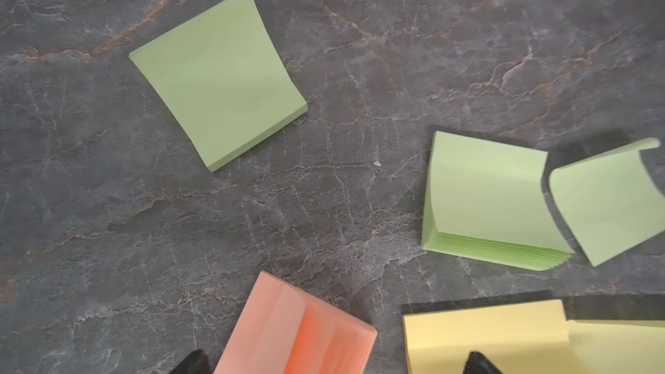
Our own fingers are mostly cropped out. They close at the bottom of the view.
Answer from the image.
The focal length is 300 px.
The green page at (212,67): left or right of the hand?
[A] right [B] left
B
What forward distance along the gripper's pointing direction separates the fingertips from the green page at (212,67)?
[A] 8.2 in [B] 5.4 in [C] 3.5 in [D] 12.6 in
B
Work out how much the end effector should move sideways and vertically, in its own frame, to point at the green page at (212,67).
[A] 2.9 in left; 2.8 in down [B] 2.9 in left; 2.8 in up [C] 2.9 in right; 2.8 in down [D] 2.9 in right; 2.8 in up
B
